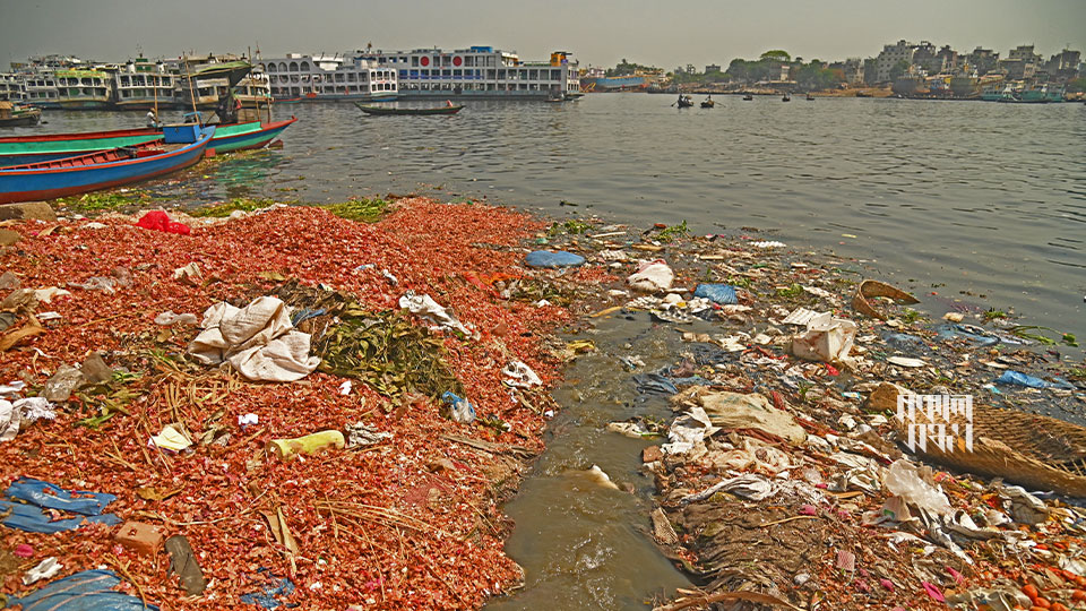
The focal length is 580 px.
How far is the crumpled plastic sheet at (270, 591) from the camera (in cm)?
299.6
